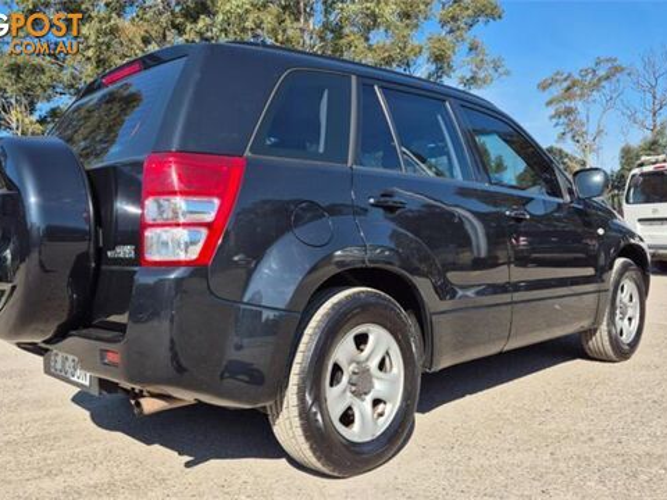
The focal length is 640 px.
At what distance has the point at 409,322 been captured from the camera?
303 cm

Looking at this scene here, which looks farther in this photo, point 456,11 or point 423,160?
point 456,11

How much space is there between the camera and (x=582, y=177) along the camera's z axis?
4.64 m

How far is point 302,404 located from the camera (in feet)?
8.49

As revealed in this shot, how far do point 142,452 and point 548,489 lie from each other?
1891mm

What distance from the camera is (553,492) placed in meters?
2.71

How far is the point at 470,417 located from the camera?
368 cm

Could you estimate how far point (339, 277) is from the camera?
114 inches

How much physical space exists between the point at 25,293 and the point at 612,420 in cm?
310

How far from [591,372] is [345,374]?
2.67 meters

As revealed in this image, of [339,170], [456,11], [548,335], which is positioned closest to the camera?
[339,170]

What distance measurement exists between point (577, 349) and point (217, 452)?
3532 mm

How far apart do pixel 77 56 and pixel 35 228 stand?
16.0 m

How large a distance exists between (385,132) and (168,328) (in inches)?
60.0

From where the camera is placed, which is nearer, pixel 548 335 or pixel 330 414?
pixel 330 414

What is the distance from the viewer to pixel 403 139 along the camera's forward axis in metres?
3.31

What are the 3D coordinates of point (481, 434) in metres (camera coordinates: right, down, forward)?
(0.77, 0.96, 3.41)

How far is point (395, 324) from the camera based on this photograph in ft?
9.72

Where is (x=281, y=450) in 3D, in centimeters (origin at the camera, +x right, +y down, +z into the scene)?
(-26, 99, 317)

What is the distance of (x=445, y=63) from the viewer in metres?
19.9

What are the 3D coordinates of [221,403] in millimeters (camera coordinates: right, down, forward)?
(-428, 587, 2447)

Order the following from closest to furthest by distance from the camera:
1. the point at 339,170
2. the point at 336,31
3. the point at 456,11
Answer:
1. the point at 339,170
2. the point at 336,31
3. the point at 456,11

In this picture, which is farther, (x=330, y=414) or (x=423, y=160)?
(x=423, y=160)
